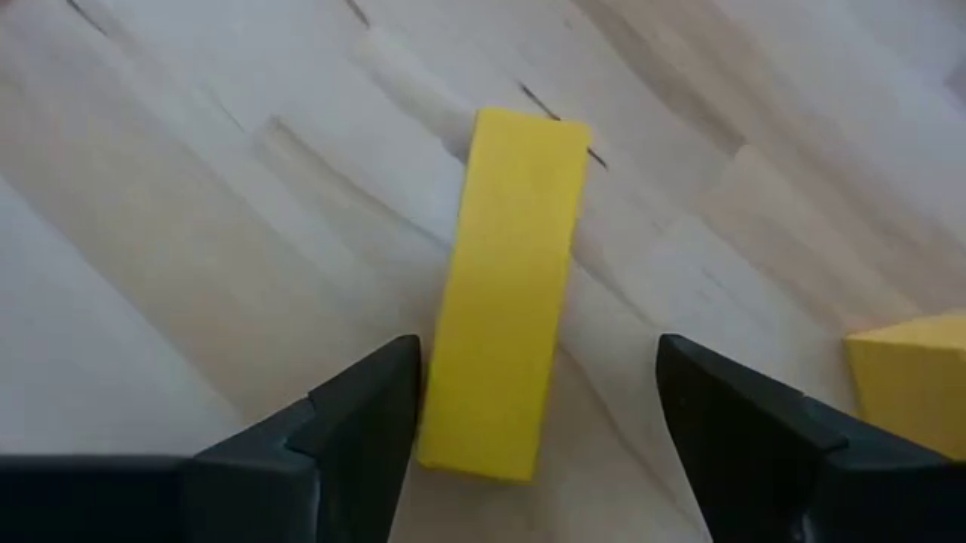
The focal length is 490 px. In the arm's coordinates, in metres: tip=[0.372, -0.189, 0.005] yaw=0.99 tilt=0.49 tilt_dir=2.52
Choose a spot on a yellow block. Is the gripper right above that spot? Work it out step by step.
Yellow block: pixel (491, 362)
Where the gripper would land: (537, 356)
Offset right in the picture ~ -0.010 m
Offset up in the picture ~ -0.002 m
Picture right, in the arm's axes = (cos(yaw), sin(yaw)) = (cos(0.99), sin(0.99)) = (0.549, 0.836)
Picture up, in the arm's axes = (-sin(yaw), cos(yaw)) = (-0.836, 0.549)
Move = offset right * picture right + offset up * picture up = -0.010 * (0.549, 0.836) + (-0.002) * (-0.836, 0.549) = (-0.004, -0.009) m
Target = tip + move = (0.372, -0.189) + (-0.004, -0.009) = (0.368, -0.198) m
Length of the move = sqrt((-0.004)**2 + (-0.009)**2) = 0.010 m
Lined up (within 0.02 m)? 0.010 < 0.02, so yes
